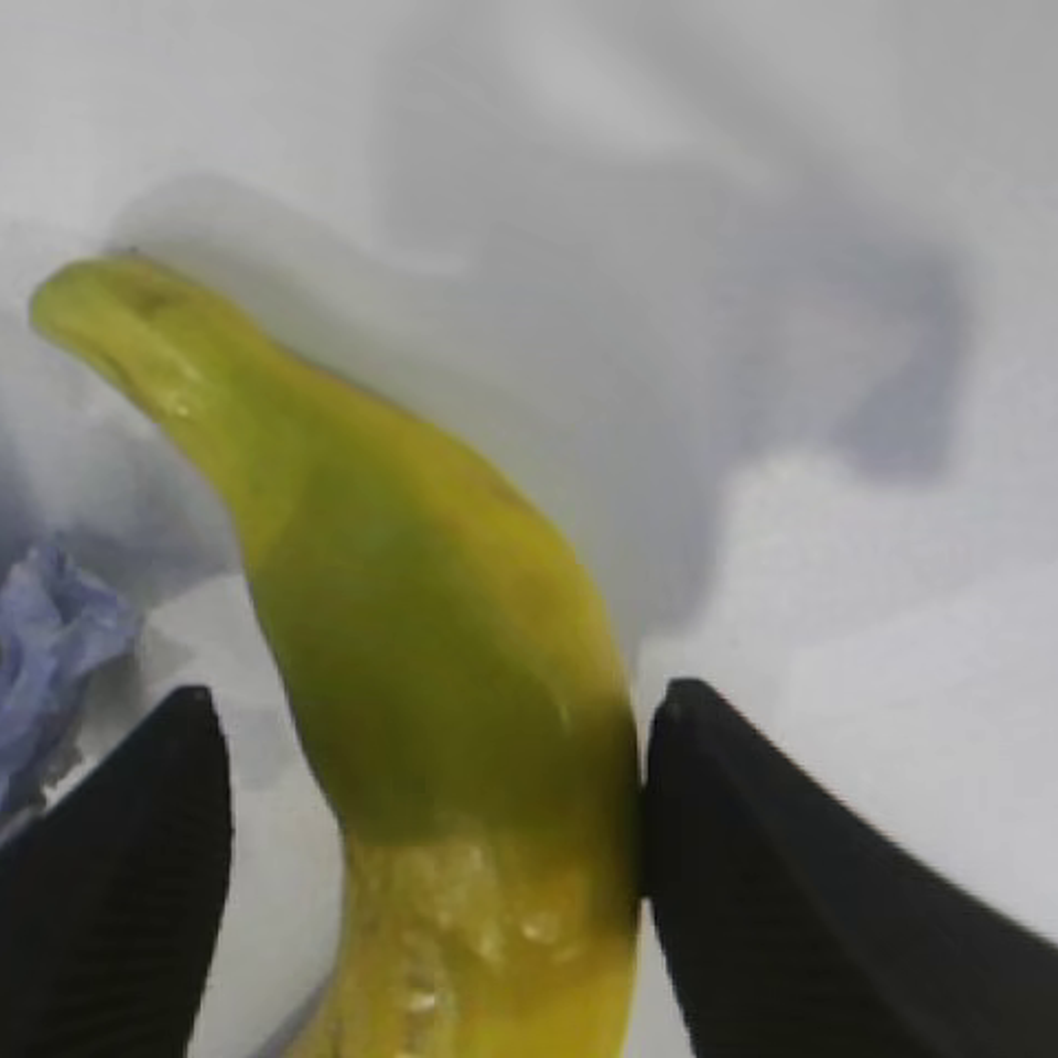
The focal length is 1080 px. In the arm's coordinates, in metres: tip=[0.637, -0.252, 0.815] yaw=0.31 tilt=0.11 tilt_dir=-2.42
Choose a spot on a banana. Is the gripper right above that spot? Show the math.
Banana: pixel (435, 664)
Spot straight below the gripper: (427, 714)
Error right in the picture ~ 0.002 m
Error up in the picture ~ 0.015 m
Picture right, in the arm's axes = (cos(yaw), sin(yaw)) = (cos(0.31), sin(0.31)) = (0.952, 0.305)
Picture up, in the arm's axes = (-sin(yaw), cos(yaw)) = (-0.305, 0.952)
Move = error right * picture right + error up * picture up = 0.002 * (0.952, 0.305) + 0.015 * (-0.305, 0.952) = (-0.003, 0.015) m
New position = tip + move = (0.637, -0.252) + (-0.003, 0.015) = (0.634, -0.237) m
Distance to move = sqrt((-0.003)**2 + 0.015**2) = 0.015 m
Lined up (within 0.02 m)? 0.015 < 0.02, so yes
